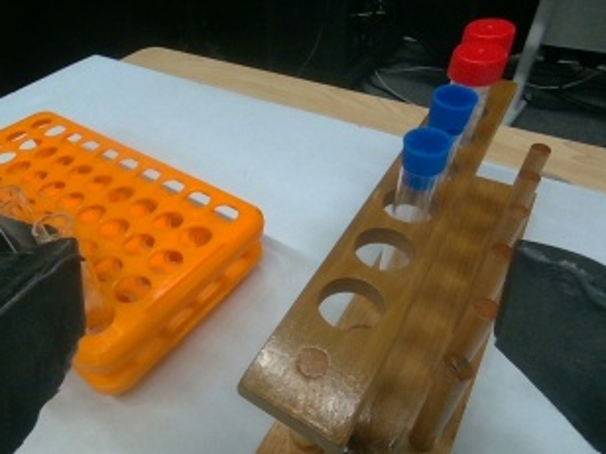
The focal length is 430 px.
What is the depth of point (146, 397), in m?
0.22
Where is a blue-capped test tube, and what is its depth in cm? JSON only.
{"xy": [427, 142], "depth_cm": 15.2}
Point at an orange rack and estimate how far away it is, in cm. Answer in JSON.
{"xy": [168, 232], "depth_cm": 23.5}
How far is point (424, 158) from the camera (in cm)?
14.5
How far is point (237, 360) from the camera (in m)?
0.23
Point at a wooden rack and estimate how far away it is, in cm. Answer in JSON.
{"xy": [361, 376], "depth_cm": 12.7}
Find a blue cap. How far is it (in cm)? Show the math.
Position in the image: (455, 99)
Endpoints: (433, 100), (469, 115)
Span in the image = sqrt((469 - 433)^2 + (115 - 100)^2) = 39 px
Physical span ≈ 1.4 cm
Distance = focal length * physical span / span in the image = 430 * 1.4 / 39 = 15.4 cm
